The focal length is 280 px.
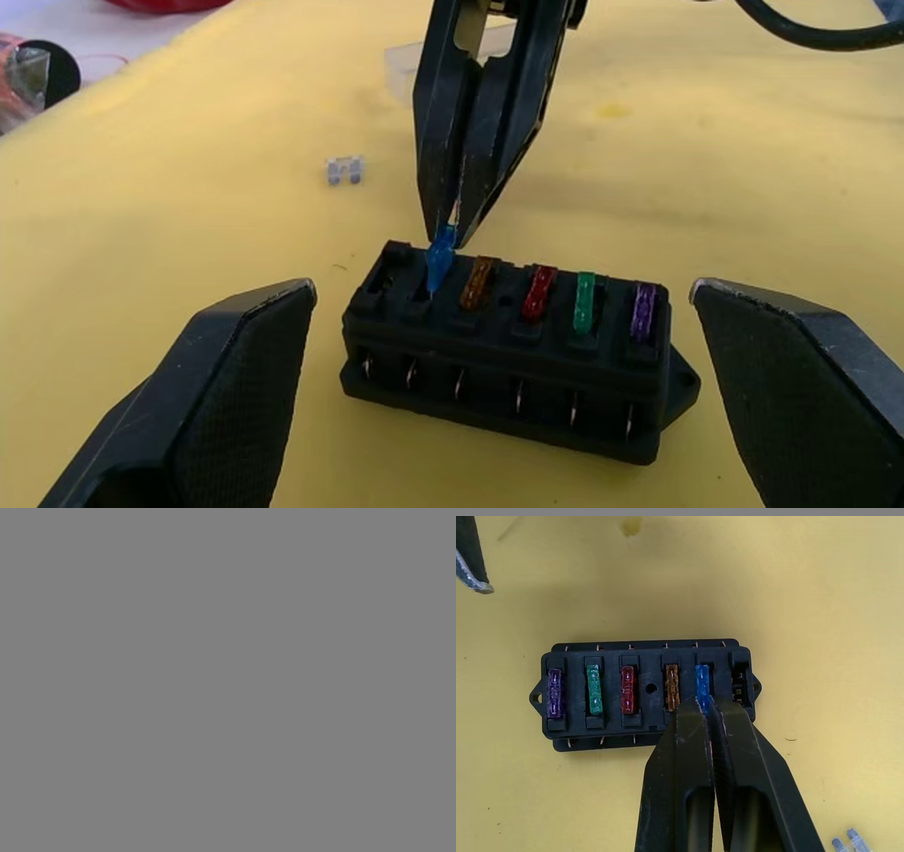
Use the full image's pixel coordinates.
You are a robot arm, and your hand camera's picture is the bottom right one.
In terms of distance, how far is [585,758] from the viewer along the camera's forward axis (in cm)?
13.4

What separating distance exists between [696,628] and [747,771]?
0.10 metres

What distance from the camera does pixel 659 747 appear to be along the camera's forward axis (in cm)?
7.0

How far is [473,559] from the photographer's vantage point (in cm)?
7.8

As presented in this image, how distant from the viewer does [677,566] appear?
6.08 inches

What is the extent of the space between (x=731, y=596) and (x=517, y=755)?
13.9 cm

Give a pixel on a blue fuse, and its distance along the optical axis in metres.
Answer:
(701,681), 0.113 metres

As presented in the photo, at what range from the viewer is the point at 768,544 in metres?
0.16

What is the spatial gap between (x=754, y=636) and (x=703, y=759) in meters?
0.11

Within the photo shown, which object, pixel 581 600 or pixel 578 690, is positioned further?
pixel 581 600

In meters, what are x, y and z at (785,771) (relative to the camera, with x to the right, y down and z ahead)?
(0.025, 0.021, 0.064)

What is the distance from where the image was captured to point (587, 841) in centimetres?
12.9

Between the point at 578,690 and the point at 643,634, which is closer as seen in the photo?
the point at 578,690

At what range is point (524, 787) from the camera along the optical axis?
0.13 meters

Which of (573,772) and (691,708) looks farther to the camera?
(573,772)

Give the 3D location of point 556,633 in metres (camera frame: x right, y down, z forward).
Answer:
(-0.063, -0.025, 0.141)

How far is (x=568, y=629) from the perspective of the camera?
142 millimetres

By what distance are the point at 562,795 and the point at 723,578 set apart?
0.14 metres
